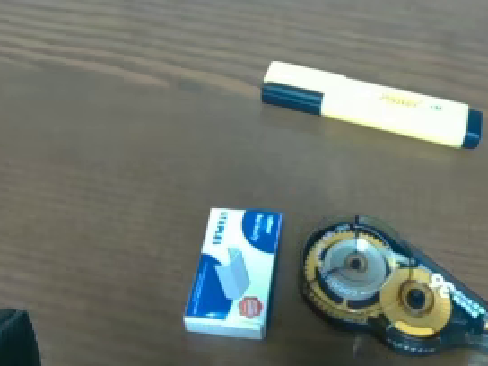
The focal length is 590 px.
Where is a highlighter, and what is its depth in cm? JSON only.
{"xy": [309, 90], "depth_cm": 30.8}
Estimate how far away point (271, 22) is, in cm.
36.8
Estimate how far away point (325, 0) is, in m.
0.387
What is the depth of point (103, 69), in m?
0.329
